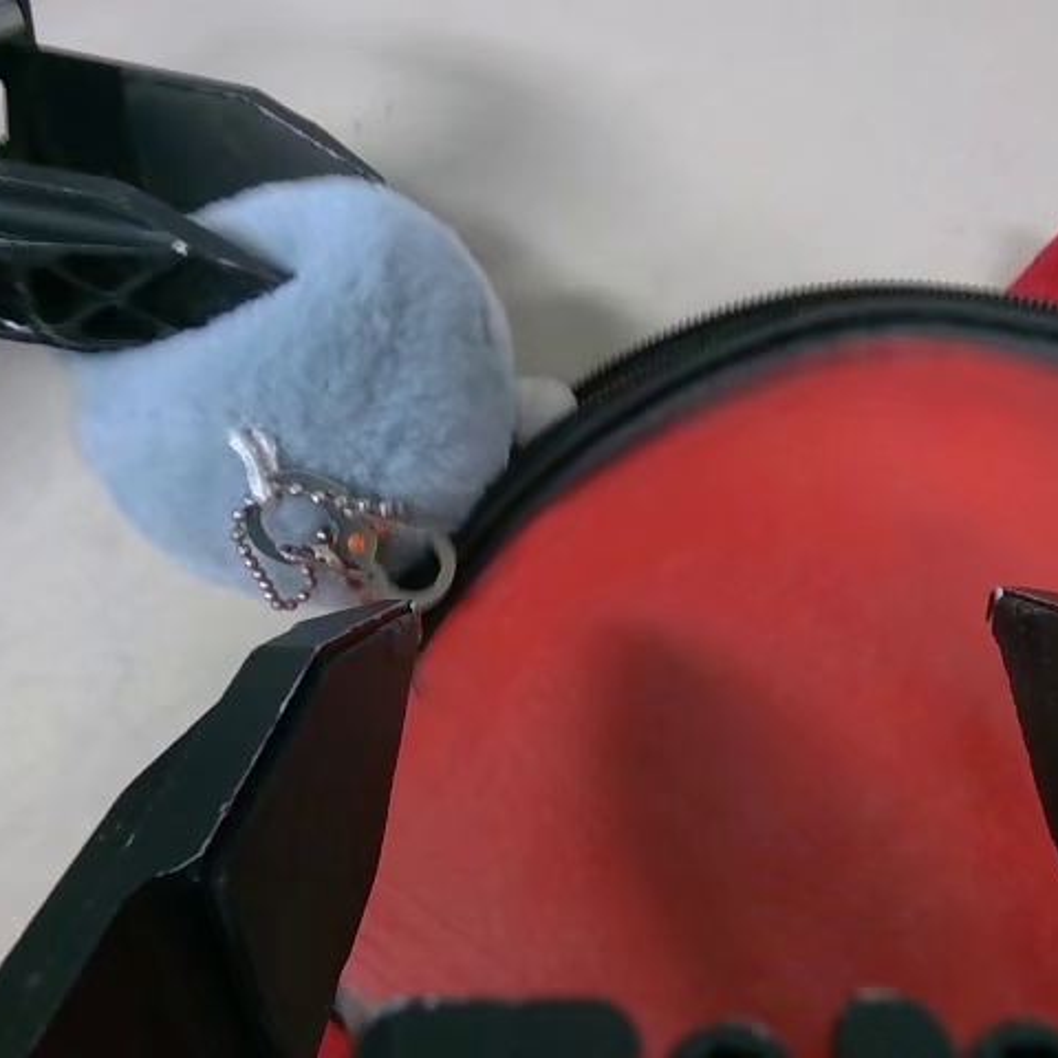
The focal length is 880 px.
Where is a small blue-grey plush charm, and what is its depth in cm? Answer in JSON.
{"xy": [309, 439], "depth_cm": 11.9}
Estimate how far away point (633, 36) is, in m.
0.242
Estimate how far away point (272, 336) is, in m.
0.116
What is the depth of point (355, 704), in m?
0.081
